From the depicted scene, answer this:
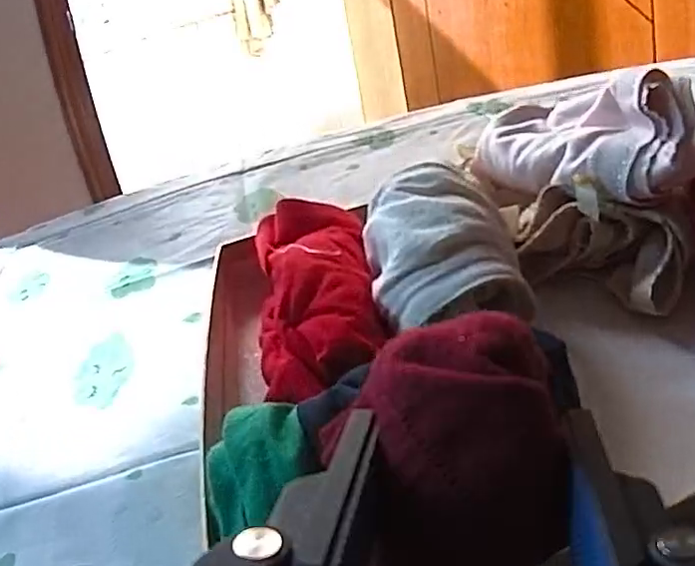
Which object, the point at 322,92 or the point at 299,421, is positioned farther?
the point at 322,92

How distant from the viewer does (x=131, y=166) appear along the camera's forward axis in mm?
2315

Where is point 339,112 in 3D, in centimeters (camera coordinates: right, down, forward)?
(-5.3, -78.3, 274.7)

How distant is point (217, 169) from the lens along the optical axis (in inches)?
22.57

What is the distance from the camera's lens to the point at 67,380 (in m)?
0.311

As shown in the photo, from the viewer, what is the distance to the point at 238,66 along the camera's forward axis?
244.1 cm

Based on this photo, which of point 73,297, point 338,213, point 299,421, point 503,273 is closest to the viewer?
point 299,421

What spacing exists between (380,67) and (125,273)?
117.5 cm

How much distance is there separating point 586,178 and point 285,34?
2.479 metres

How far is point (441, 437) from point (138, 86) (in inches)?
96.72

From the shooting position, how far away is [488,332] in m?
0.115

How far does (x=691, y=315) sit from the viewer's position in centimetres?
23.9

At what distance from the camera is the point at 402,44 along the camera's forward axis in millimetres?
1315

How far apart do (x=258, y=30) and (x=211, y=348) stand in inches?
93.32

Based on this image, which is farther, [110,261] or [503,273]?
[110,261]

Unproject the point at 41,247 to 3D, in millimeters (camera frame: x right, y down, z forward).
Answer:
(-281, -31, 505)

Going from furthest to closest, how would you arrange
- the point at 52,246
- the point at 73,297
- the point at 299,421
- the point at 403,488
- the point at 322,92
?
the point at 322,92 → the point at 52,246 → the point at 73,297 → the point at 299,421 → the point at 403,488

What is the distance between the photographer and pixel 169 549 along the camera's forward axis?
0.657 feet

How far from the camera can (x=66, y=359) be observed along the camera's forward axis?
0.330 m

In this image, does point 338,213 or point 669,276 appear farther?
point 338,213

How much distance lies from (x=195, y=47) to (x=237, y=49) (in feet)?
0.613

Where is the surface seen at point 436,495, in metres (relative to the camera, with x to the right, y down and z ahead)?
(0.015, 0.037, 0.102)

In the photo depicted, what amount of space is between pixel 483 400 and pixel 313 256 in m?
0.168
